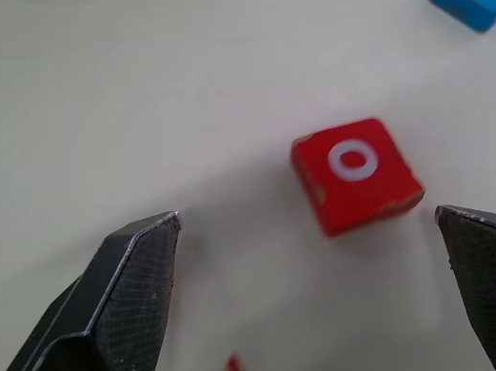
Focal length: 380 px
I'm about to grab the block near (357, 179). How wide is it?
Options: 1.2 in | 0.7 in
1.2 in
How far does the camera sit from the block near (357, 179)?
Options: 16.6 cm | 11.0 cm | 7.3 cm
11.0 cm
